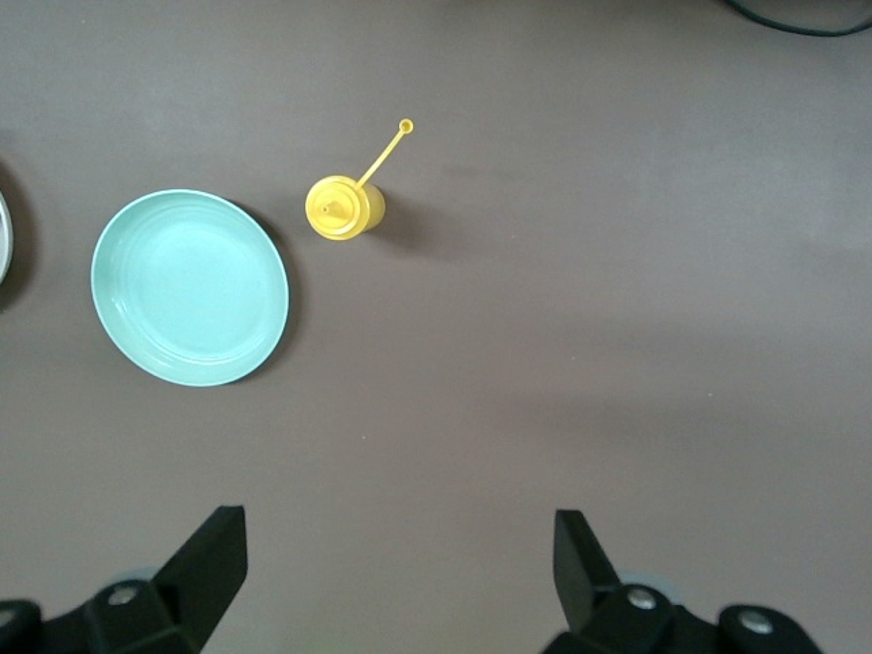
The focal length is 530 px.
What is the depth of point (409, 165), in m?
0.52
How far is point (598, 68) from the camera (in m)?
0.49
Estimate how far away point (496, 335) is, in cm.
55.0
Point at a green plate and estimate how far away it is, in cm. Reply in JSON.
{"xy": [188, 279], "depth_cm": 53.8}
